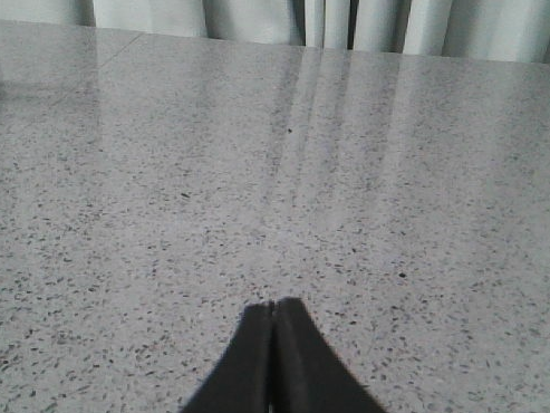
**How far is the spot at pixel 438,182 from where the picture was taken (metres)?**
Approximately 0.342 metres

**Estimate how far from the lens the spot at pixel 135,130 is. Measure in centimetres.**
Approximately 38.4 centimetres

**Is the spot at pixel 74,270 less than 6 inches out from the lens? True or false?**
False

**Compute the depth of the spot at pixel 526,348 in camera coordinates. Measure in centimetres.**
Approximately 22.1 centimetres

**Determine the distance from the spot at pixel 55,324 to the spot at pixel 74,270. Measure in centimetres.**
Approximately 3.4 centimetres

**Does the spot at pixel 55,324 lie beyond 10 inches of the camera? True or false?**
False

